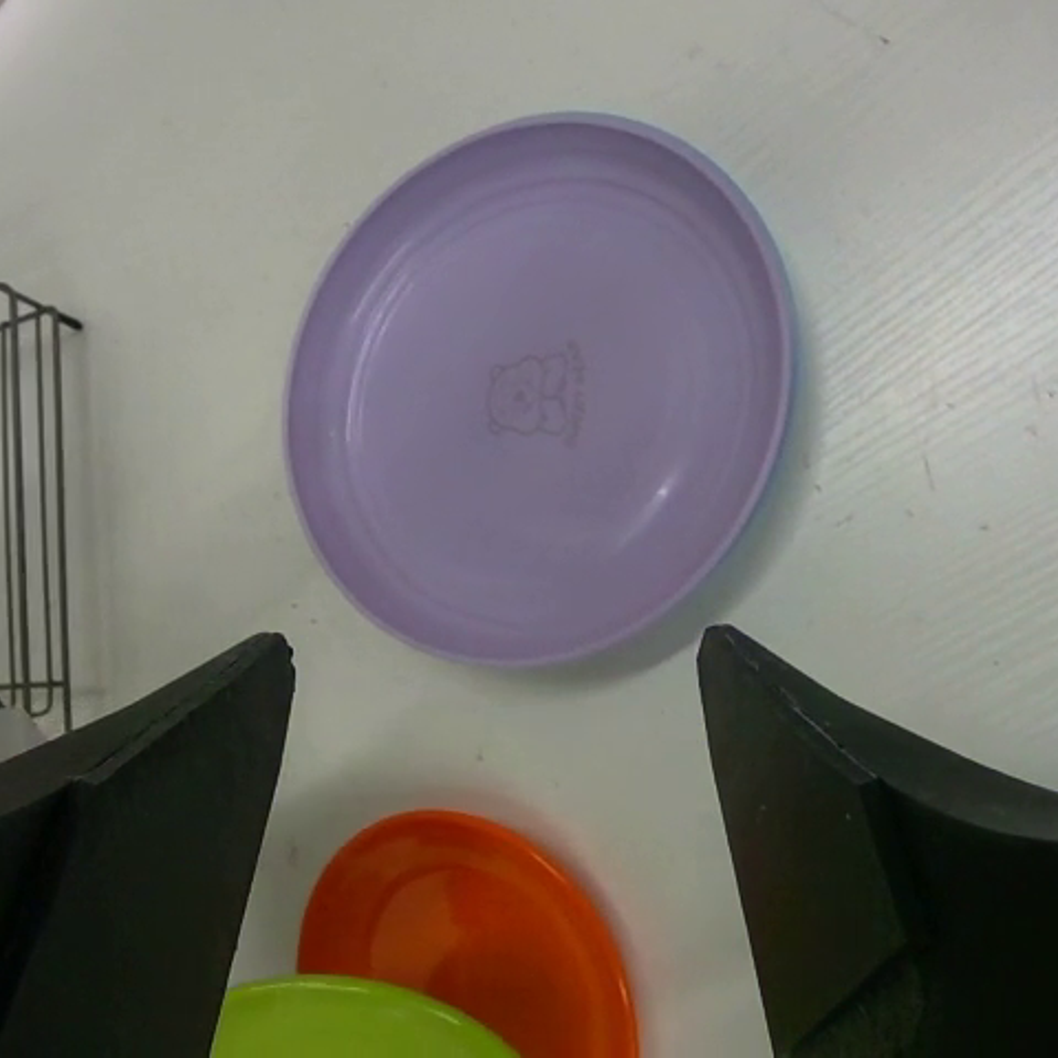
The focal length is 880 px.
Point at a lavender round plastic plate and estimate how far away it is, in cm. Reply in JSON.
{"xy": [536, 406], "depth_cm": 33.0}
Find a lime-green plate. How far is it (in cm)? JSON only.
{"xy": [292, 1015], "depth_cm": 27.8}
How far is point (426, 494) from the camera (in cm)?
34.6
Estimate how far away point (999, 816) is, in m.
0.069
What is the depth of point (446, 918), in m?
0.342
